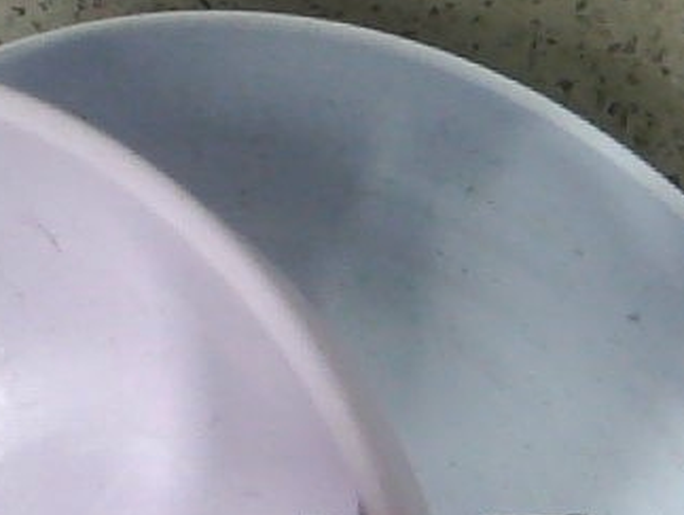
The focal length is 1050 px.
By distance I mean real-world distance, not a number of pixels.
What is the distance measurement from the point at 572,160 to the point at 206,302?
5.8 cm

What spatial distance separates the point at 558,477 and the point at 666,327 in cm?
3.0

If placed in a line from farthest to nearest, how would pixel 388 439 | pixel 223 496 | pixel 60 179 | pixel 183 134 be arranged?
pixel 183 134, pixel 223 496, pixel 60 179, pixel 388 439

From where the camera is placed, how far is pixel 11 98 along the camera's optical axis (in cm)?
11.8

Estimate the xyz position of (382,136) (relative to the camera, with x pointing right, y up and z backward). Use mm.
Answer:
(6, 19, -168)

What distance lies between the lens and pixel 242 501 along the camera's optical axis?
0.493 ft

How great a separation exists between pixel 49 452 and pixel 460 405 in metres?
0.064

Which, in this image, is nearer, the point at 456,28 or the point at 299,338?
the point at 299,338

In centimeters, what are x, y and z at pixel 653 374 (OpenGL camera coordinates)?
(4.7, -1.8, -15.5)

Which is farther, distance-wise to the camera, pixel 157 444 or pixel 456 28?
pixel 456 28

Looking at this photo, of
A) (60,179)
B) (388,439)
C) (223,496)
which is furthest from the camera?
(223,496)

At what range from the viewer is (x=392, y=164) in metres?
0.169

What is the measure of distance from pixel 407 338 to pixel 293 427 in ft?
0.129

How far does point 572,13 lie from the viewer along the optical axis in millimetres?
184

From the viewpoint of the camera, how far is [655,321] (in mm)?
153

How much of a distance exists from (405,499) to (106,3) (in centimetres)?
14.3

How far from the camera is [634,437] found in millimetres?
157

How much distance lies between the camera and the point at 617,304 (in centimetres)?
15.6

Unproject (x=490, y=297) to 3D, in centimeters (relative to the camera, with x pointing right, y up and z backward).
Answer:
(2.4, -0.7, -16.8)

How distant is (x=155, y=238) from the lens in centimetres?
13.0

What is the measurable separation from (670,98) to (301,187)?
6.5cm

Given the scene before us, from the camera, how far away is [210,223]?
4.24 inches

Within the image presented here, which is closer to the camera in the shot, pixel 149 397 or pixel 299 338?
pixel 299 338
